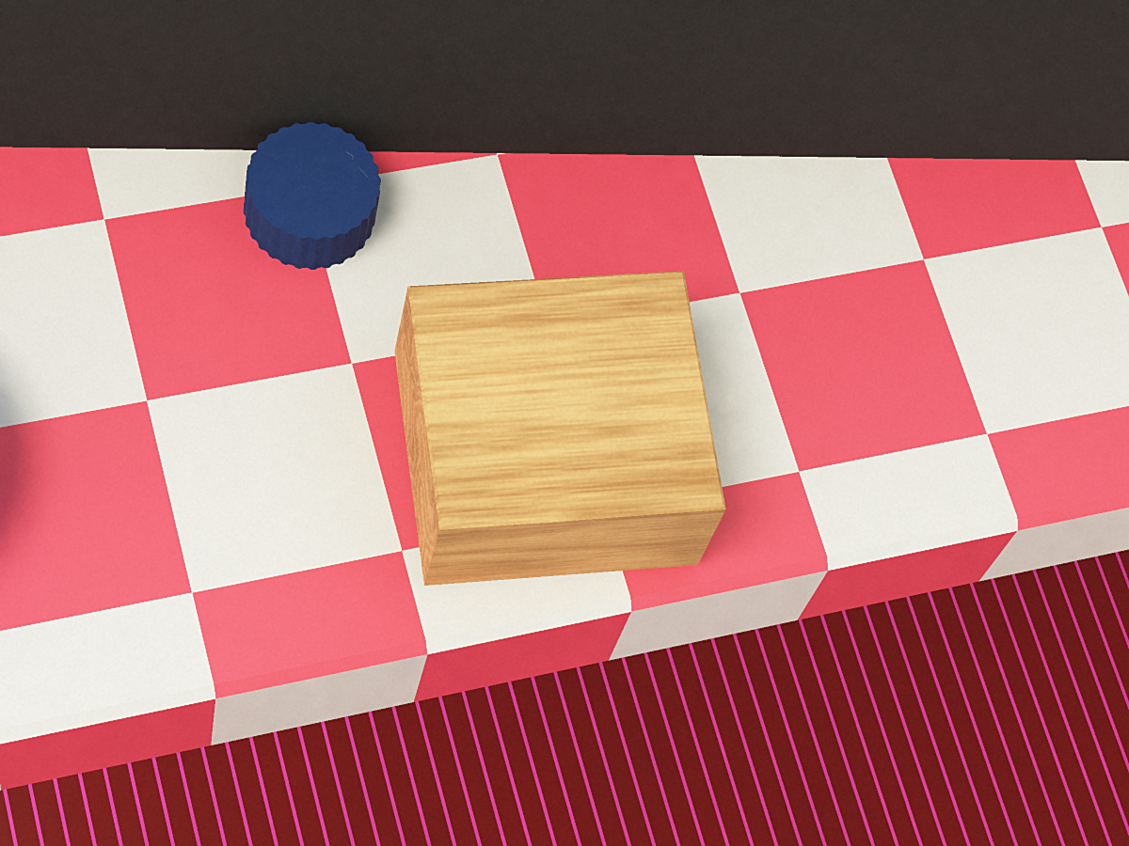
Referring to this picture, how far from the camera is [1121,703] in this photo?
1425 millimetres

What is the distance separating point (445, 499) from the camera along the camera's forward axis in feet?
1.562

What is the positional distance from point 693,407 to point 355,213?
0.076 meters

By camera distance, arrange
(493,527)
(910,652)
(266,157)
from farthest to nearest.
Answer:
(910,652) → (266,157) → (493,527)

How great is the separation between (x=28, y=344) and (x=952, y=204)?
0.603 feet

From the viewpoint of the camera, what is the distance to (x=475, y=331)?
0.491 m

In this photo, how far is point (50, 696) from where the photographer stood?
1.572 ft

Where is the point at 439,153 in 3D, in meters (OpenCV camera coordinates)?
(-0.024, -0.053, 0.537)

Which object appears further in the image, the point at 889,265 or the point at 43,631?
the point at 889,265

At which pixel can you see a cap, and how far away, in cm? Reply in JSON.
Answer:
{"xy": [311, 195], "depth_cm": 51.5}

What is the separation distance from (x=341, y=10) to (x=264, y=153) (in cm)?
4.0

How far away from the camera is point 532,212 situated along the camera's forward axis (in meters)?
0.534

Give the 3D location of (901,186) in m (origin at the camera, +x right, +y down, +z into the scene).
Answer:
(0.067, -0.047, 0.549)

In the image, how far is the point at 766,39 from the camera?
508 mm

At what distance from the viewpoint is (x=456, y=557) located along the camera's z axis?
1.598 feet

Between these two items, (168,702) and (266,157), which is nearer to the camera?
(168,702)

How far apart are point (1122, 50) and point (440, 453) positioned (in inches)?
6.06

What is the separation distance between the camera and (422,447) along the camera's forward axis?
1.600ft
